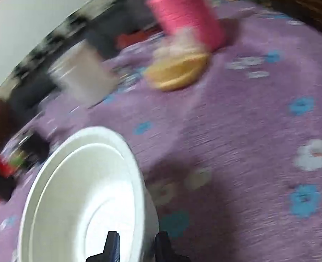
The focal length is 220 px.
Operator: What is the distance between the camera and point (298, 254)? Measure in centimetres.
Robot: Estimated at 9.6 centimetres.
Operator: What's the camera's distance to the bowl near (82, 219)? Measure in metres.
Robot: I'd say 0.176 metres.
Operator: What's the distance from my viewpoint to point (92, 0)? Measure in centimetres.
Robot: I'd say 129.5 centimetres.
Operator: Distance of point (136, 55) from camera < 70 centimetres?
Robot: Yes.
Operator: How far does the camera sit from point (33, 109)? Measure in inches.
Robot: 58.3 inches.
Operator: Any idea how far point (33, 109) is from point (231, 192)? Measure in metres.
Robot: approx 1.692 metres
